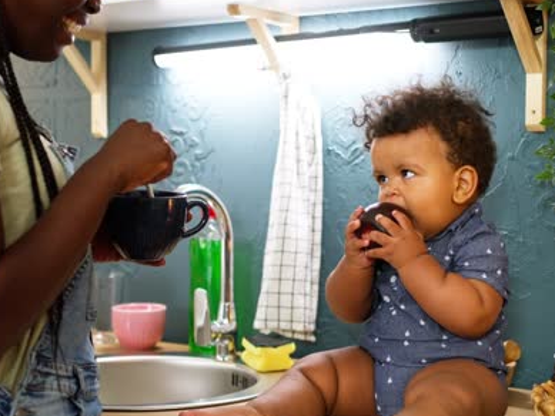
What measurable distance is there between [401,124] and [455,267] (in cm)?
21

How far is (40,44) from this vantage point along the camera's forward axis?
1.07m

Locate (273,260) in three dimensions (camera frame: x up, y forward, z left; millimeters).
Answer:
(-96, 1903, 8)

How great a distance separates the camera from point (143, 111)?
223 cm

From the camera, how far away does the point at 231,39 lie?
6.82ft

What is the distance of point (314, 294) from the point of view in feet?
6.27

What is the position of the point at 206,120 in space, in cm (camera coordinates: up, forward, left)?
(18, 213, 15)

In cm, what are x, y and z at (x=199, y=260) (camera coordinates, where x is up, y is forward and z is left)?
(-10, 207, 16)

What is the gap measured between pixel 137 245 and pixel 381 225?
0.33m

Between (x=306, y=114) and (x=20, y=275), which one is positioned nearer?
(x=20, y=275)

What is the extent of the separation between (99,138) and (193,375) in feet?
2.08

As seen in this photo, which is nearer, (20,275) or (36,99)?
(20,275)

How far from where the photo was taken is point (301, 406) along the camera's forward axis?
139 centimetres

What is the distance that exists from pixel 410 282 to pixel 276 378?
19.3 inches

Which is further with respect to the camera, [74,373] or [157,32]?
[157,32]

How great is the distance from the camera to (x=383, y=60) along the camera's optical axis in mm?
1855

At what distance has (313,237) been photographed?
1.91 m

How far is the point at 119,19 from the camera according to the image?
2076 mm

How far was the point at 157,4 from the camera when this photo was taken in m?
1.91

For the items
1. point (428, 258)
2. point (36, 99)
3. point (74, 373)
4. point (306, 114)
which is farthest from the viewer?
point (36, 99)

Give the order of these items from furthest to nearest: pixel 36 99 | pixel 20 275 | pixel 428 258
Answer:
pixel 36 99 > pixel 428 258 > pixel 20 275

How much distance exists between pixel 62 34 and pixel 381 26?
33.0 inches

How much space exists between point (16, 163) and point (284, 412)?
0.54 meters
